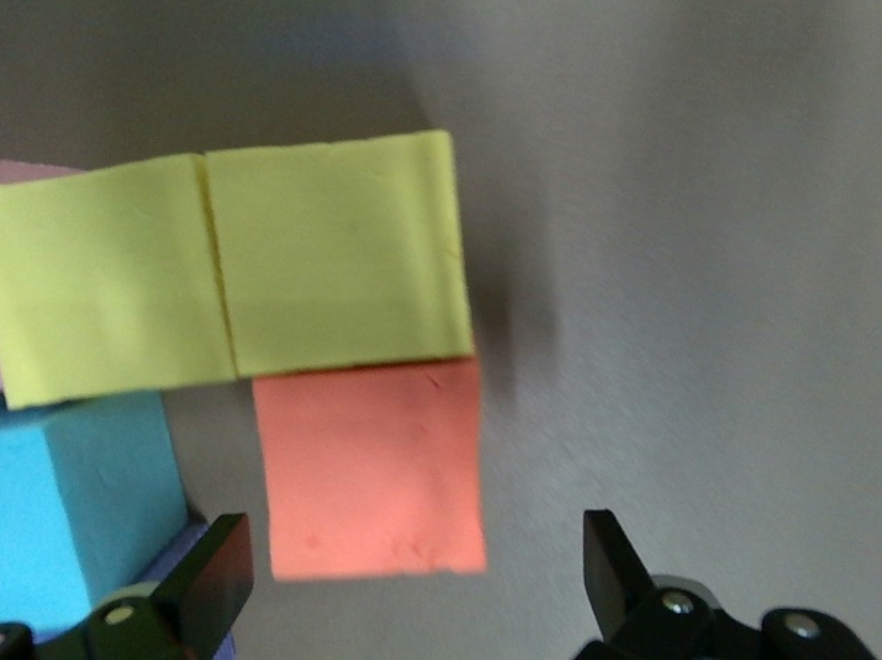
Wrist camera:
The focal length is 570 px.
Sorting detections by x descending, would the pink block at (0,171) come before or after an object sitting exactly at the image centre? after
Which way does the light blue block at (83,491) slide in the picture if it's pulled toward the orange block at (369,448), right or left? right
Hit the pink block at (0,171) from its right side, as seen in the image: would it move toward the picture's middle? no
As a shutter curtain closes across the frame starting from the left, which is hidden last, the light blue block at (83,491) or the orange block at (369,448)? the orange block
